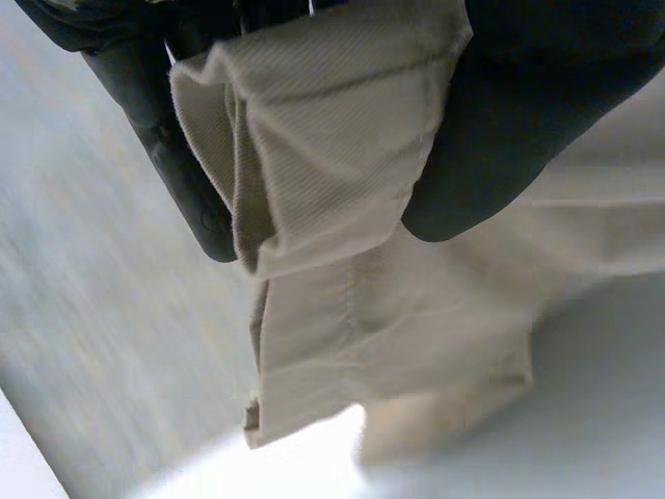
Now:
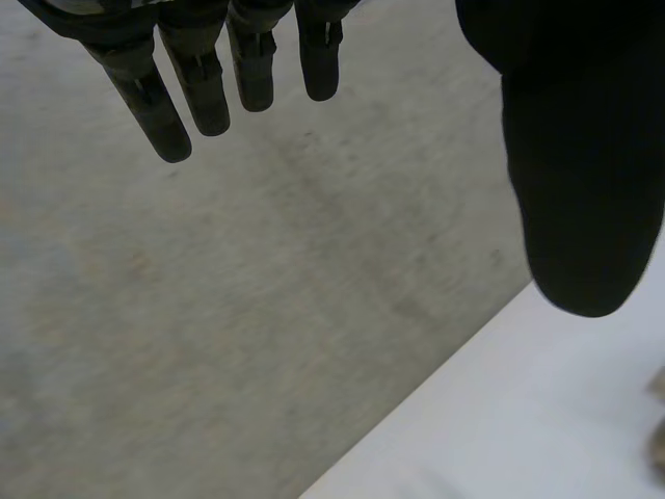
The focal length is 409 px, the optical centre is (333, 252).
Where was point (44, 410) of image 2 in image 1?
[39, 271]
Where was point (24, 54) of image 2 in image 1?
out of view
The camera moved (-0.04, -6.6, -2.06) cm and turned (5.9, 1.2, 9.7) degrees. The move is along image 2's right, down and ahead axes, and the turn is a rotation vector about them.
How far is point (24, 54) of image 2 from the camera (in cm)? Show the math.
Same point in image 1: out of view, so can't triangulate
Estimated depth ≈ 59.8 cm
